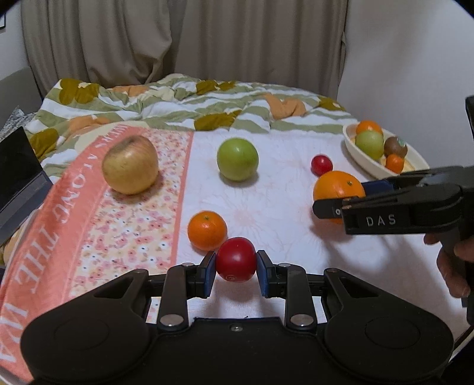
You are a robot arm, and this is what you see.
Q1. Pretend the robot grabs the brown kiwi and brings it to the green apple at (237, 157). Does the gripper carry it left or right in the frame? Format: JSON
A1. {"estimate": "left"}

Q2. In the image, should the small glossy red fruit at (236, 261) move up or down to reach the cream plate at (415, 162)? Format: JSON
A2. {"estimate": "up"}

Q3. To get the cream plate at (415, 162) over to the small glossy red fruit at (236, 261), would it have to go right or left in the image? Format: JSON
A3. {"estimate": "left"}

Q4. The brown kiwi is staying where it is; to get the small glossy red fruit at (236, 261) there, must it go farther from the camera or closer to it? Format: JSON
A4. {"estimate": "farther"}

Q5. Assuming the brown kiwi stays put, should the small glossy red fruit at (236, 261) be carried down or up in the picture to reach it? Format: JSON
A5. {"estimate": "up"}

